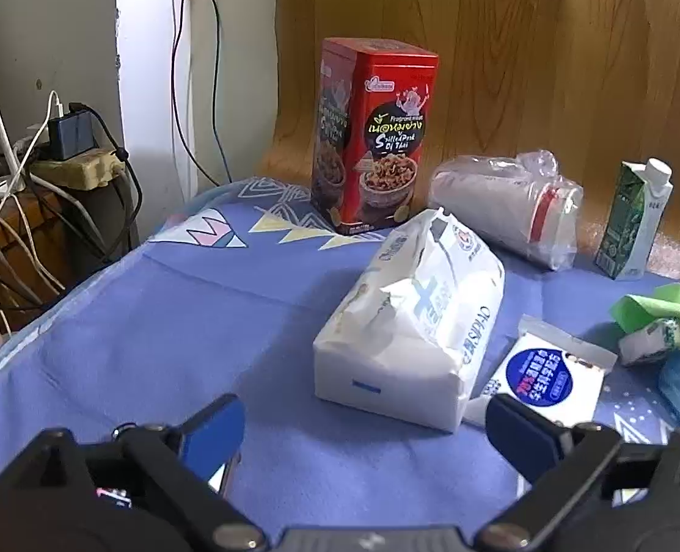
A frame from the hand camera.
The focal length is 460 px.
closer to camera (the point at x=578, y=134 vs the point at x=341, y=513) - the point at x=341, y=513
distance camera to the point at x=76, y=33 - 475 millimetres
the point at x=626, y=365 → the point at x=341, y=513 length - 231 millimetres
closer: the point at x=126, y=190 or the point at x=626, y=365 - the point at x=626, y=365
